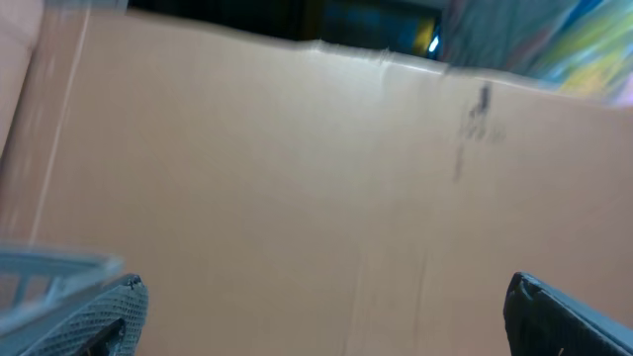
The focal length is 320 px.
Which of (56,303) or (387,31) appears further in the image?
(387,31)

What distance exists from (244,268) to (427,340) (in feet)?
1.35

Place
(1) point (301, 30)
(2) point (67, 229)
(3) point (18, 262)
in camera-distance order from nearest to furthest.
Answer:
(3) point (18, 262) < (2) point (67, 229) < (1) point (301, 30)

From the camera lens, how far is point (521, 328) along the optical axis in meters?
0.07

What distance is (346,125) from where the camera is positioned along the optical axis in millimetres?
706

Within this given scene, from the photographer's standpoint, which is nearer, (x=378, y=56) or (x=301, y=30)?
(x=378, y=56)

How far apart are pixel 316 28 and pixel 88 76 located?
206.9 centimetres

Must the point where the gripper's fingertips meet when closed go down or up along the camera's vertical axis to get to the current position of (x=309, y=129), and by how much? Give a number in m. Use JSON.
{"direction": "up", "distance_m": 0.143}

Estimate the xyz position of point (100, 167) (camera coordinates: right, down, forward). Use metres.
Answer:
(-0.456, -0.025, 0.667)

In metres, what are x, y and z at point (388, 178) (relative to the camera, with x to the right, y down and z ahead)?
(0.152, -0.002, 0.699)

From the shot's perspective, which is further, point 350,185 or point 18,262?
point 350,185

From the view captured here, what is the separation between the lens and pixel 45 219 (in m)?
0.65

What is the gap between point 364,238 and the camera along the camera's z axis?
2.239ft

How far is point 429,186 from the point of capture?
0.70 m

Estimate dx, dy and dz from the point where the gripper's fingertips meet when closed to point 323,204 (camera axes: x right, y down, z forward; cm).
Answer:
(1.3, 1.9, 58.9)

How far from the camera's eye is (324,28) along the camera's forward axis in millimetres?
2471

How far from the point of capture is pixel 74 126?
0.67m

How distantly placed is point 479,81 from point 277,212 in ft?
1.80

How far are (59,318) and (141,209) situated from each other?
66.6 cm

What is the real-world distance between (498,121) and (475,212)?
21.8 cm

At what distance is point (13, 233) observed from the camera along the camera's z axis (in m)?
0.65

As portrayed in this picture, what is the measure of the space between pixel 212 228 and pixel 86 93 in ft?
1.31

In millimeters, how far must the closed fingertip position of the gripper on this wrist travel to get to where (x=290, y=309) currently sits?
611

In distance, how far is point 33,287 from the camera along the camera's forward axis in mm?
441

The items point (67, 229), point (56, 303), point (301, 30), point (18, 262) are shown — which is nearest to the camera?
point (56, 303)

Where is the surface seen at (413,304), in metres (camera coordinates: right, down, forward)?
(0.202, 0.264, 0.676)

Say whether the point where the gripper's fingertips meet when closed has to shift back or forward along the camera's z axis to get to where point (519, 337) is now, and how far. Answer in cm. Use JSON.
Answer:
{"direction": "back", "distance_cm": 2.0}
